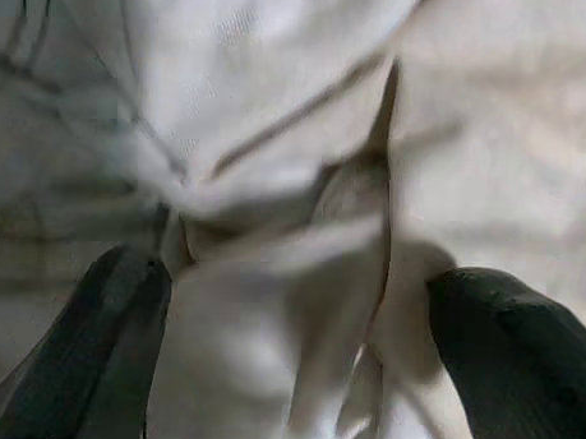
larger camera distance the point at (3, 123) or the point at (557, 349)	The point at (3, 123).
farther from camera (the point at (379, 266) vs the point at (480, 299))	The point at (379, 266).
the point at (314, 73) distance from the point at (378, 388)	0.066 m.
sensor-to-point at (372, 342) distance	0.108 m.
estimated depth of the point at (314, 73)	0.104 m.
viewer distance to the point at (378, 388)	0.109 m.
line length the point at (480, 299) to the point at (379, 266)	0.027 m.
